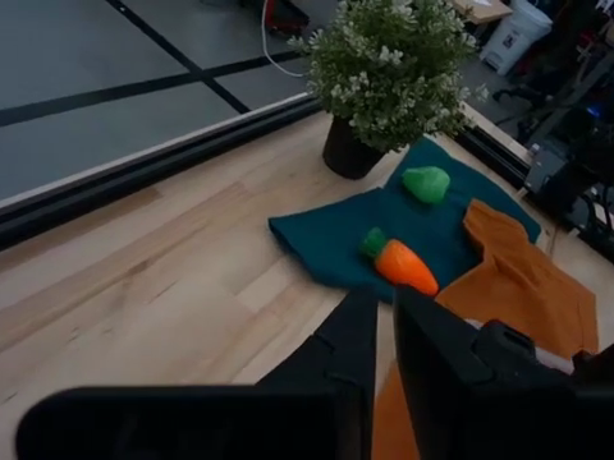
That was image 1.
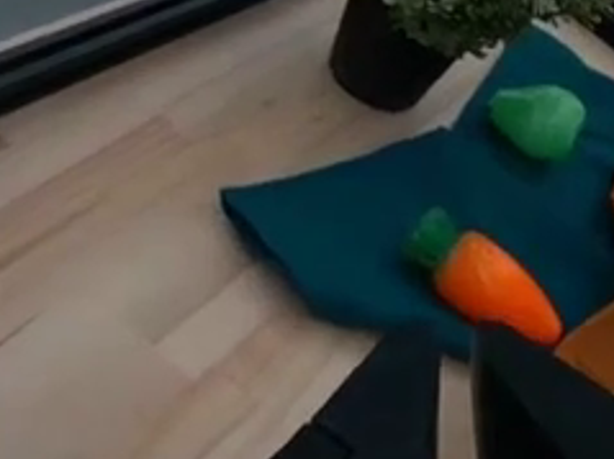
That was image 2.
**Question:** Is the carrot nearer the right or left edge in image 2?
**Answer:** Right.

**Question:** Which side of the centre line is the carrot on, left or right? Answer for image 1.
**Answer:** Right.

